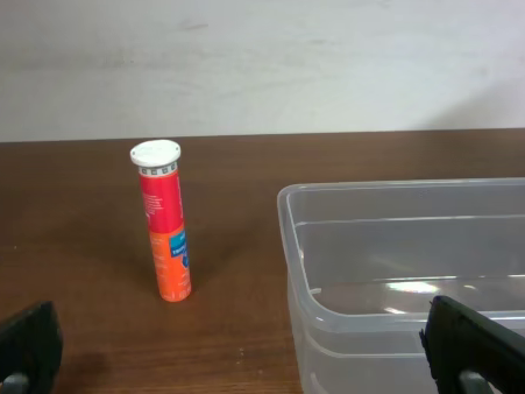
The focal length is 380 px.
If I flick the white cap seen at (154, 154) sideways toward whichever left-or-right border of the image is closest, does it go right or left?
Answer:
left
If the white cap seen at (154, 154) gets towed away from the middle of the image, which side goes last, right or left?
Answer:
right
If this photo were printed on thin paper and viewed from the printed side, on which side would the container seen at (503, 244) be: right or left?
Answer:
right
